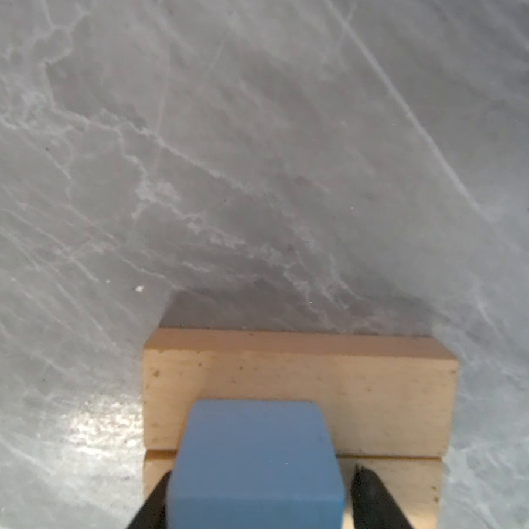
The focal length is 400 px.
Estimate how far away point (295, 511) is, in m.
0.066
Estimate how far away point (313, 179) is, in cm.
10.0
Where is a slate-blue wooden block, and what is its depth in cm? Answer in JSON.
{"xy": [254, 510], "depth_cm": 6.6}
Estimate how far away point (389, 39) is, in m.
0.094
